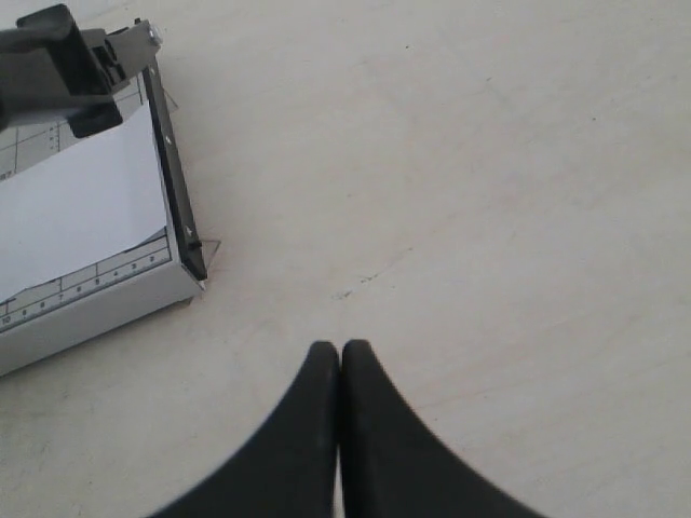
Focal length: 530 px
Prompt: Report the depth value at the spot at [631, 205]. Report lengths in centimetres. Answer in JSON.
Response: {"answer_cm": 27.8}

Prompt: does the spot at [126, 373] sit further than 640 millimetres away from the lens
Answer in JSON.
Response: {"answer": false}

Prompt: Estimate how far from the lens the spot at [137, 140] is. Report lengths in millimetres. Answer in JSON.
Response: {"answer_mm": 333}

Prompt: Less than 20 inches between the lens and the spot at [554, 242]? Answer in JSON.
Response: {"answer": true}

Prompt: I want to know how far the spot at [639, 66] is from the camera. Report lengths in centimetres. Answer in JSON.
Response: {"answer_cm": 33.1}

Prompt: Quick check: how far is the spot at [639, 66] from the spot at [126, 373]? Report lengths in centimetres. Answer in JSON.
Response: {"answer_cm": 34.9}

